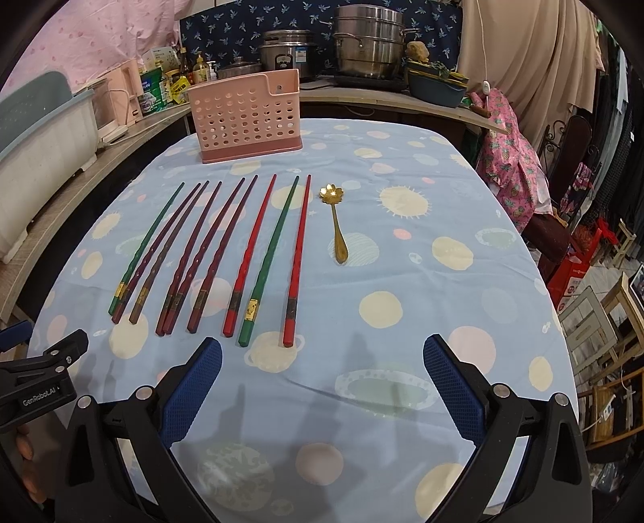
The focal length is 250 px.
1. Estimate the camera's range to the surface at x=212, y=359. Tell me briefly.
Maybe 100mm.
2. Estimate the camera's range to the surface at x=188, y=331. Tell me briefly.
Maybe 183mm.
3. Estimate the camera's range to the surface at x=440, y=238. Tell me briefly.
Maybe 248mm.
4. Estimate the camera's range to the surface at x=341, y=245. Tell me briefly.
Maybe 241mm.
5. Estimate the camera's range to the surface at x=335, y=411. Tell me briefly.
Maybe 146mm.
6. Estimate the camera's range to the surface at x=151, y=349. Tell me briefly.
Maybe 169mm.
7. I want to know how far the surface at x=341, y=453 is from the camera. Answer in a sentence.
It's about 127mm away.
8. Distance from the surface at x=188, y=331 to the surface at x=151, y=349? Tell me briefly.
About 42mm, straight-line.
